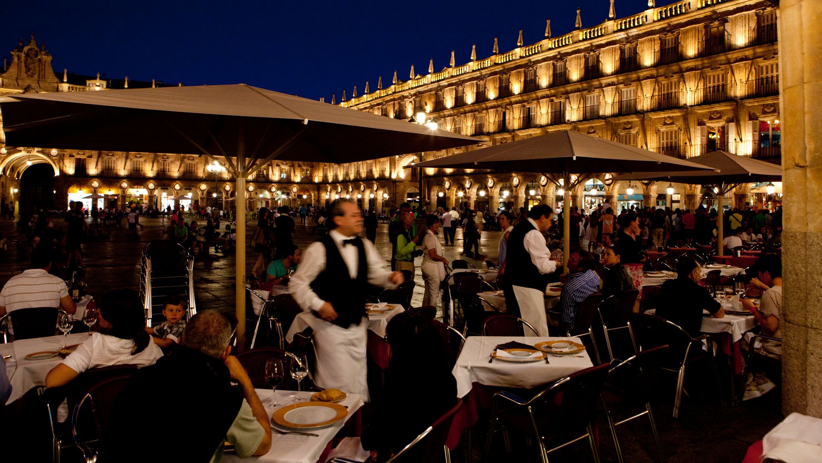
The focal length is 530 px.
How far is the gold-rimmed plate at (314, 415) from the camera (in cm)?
235.9
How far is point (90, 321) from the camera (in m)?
3.875
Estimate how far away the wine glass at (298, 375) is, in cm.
268.6
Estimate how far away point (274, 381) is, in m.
2.467
